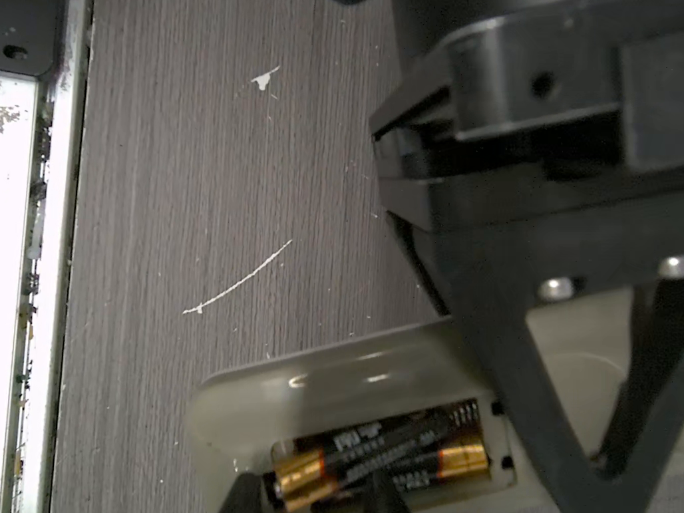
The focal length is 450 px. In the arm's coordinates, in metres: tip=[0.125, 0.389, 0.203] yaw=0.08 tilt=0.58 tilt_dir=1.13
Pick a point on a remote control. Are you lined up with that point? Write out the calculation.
Remote control: at (362, 381)
Where the gripper would land: (298, 473)
Gap right in the image ≈ 0.016 m
Gap up in the image ≈ 0.019 m
Image right, in the arm's axes = (cos(yaw), sin(yaw)) = (cos(0.08), sin(0.08)) = (0.997, 0.080)
Image up, in the arm's axes = (-sin(yaw), cos(yaw)) = (-0.080, 0.997)
Move = gap right × image right + gap up × image up = 0.016 × (0.997, 0.080) + 0.019 × (-0.080, 0.997) = (0.014, 0.020) m
Target = tip + move = (0.125, 0.389) + (0.014, 0.020) = (0.139, 0.409) m
Length of the move = √(0.014² + 0.020²) = 0.024 m
Lined up (within 0.02 m)? 0.024 ≥ 0.02, so no
